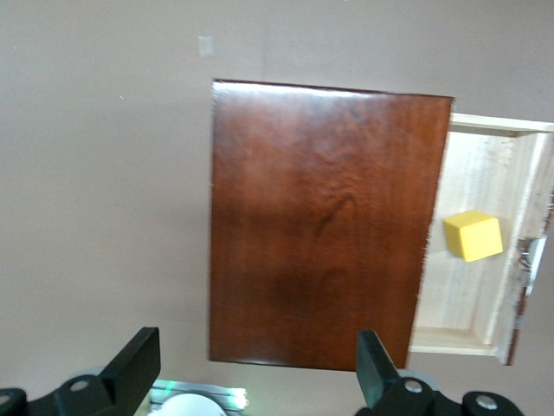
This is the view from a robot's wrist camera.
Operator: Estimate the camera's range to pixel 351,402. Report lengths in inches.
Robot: 27.2 inches from the camera.
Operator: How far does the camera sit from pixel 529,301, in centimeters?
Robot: Around 63.1 centimeters.
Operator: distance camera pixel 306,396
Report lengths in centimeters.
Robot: I'd estimate 69.0 centimeters.
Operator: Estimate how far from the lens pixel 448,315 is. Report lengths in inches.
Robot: Approximately 20.1 inches.
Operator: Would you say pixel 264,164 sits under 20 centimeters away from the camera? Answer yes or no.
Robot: No.
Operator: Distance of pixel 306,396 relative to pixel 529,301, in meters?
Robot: About 0.472 meters apart.
